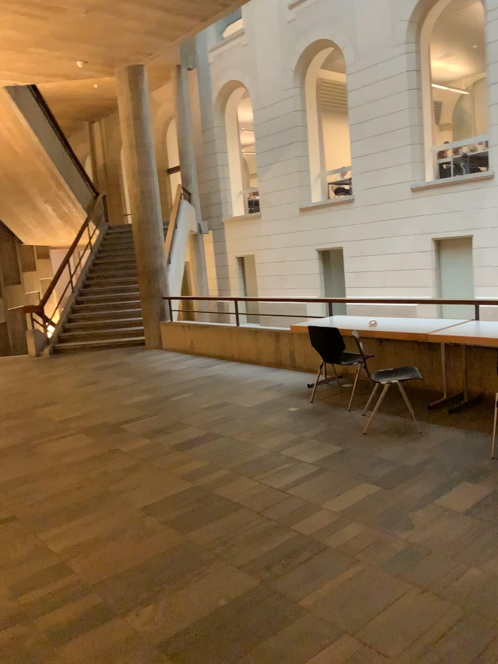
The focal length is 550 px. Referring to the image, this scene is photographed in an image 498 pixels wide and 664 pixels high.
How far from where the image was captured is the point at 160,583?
2688 millimetres

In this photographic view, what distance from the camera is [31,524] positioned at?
135 inches

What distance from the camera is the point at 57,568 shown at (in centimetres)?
289

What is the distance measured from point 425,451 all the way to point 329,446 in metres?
0.73

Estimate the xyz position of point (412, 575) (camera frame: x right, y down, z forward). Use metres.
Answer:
(0.76, 1.15, 2.58)

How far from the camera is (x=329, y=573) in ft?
8.70

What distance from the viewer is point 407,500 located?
3332mm

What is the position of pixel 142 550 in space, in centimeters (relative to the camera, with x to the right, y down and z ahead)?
(-59, 120, 301)

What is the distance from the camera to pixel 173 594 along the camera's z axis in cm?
260

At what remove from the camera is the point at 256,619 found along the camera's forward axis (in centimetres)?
237

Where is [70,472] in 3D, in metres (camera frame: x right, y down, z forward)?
(-1.38, 1.09, 4.21)

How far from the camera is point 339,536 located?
2979 millimetres

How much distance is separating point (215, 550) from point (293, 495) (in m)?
0.75

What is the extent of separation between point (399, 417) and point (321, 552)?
227 cm

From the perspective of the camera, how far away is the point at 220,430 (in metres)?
4.98
